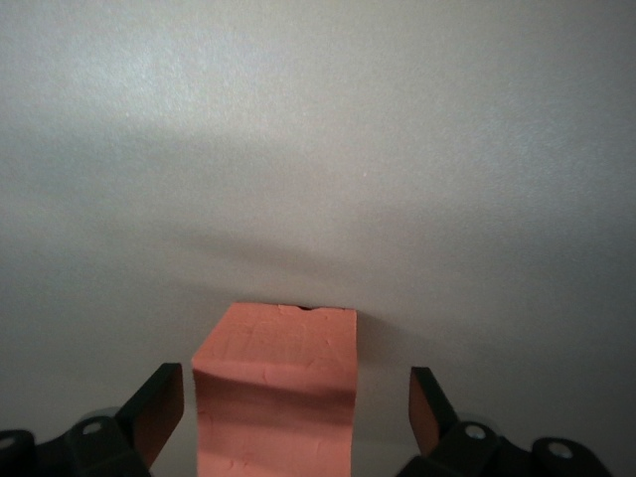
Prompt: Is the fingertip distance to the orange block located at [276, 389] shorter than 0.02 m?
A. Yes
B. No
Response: B

